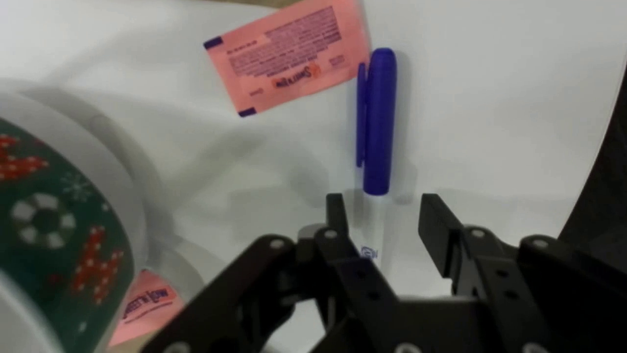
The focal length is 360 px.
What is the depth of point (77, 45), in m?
0.144
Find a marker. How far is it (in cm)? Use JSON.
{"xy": [377, 85], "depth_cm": 14.5}
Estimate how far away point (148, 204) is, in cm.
17.6
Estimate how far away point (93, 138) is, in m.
0.141
